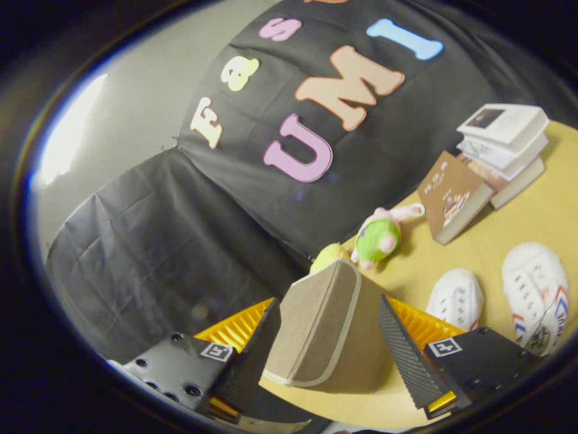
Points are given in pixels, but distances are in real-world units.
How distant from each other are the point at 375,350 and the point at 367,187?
0.744 m

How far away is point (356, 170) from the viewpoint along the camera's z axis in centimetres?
79.5

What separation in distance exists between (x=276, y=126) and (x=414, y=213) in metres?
0.728

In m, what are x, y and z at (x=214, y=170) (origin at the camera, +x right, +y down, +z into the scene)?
(-0.471, -0.323, 1.127)

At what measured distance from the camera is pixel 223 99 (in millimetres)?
839

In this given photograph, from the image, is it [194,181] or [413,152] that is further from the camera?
[194,181]

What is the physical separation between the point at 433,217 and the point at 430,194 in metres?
0.105

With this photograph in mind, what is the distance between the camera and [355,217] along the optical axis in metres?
0.916

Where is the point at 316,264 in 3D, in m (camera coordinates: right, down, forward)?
(0.094, 0.190, 0.670)

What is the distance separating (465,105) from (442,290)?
0.727 meters

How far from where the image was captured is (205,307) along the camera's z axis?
715 millimetres

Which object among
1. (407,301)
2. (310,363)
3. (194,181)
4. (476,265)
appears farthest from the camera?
(194,181)

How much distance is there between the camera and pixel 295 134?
0.814 m

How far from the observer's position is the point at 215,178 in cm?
113.6

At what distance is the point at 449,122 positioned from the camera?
0.463 m

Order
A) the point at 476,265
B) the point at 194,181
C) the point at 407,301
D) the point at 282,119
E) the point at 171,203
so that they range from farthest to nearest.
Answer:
1. the point at 194,181
2. the point at 171,203
3. the point at 282,119
4. the point at 407,301
5. the point at 476,265

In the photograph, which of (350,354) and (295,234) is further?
(295,234)

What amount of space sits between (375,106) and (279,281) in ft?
3.220

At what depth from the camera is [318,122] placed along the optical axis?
738 mm

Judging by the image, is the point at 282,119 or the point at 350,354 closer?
the point at 350,354

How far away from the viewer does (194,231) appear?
0.916m

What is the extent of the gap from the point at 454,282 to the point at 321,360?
221 mm

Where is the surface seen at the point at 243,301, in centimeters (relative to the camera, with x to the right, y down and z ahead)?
(-22.1, 41.9, 79.6)
